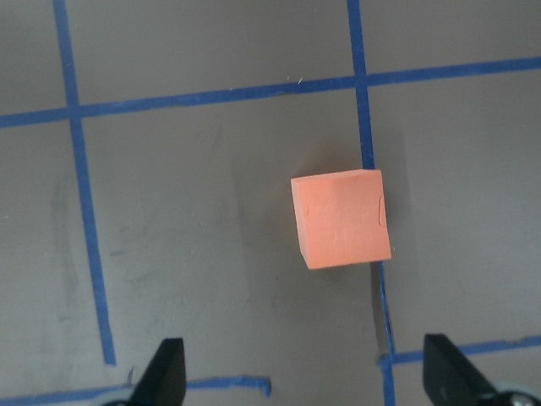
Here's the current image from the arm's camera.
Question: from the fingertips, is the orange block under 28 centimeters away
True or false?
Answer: True

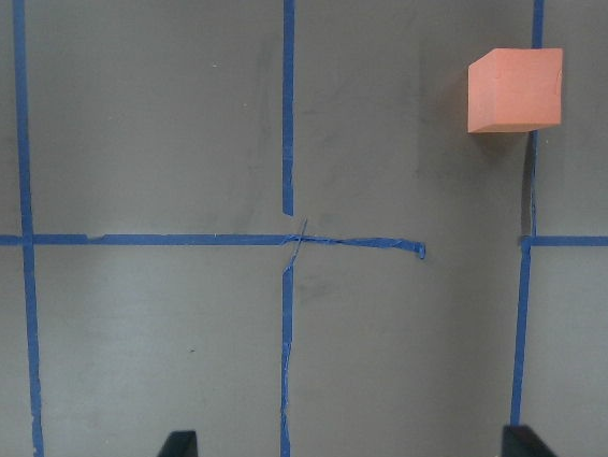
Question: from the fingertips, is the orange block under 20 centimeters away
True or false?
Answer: False

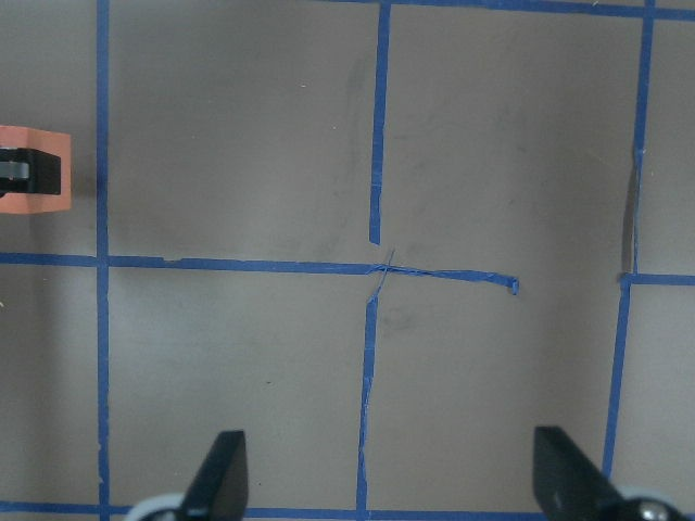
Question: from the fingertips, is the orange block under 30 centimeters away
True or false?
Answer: False

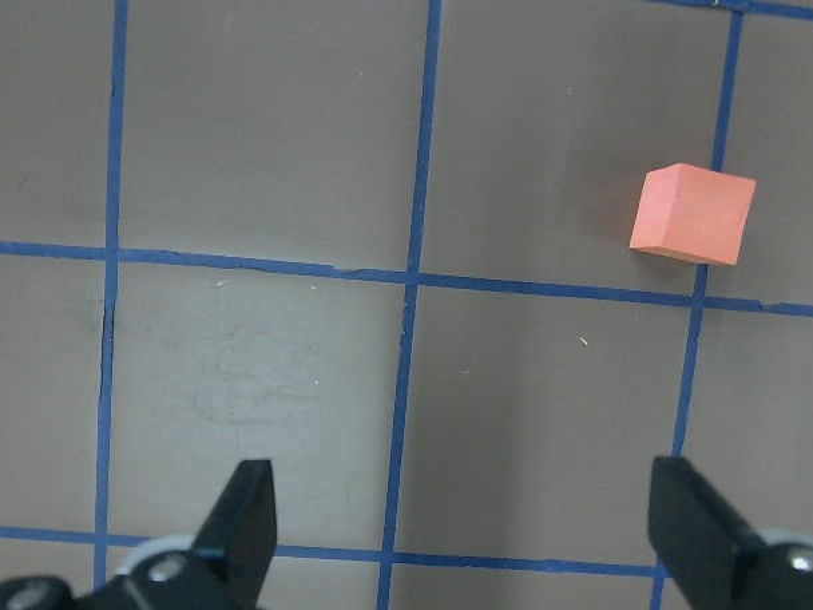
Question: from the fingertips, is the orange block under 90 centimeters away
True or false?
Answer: True

